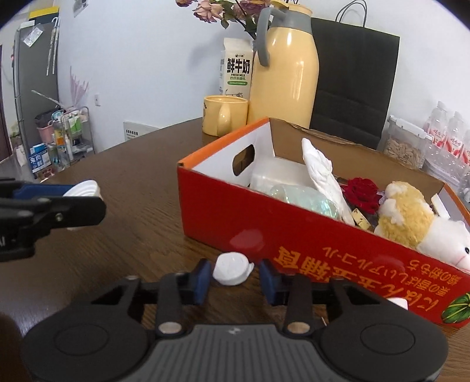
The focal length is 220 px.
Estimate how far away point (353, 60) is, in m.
0.356
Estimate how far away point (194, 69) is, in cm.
70.4
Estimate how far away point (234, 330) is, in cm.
5.5
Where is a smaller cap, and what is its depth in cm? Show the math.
Position in the image: (232, 268)
Edges: (227, 286), (238, 252)
Size in pixels = √((238 - 227)² + (286 - 252)²) = 36 px
True size ≈ 2.8 cm
Depth = focal length × true size / size in pixels = 220 × 2.8 / 36 = 17.1 cm
